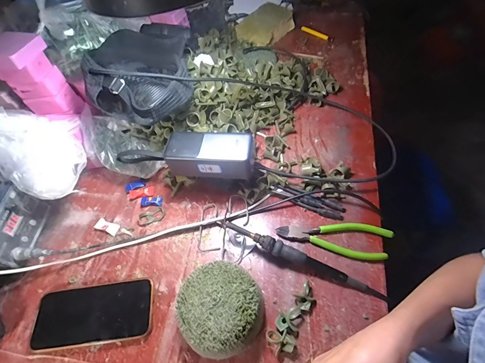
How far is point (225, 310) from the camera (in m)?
0.32
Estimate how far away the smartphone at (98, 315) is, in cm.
37.3
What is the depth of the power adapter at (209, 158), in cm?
41.9
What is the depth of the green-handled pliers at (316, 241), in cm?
39.6
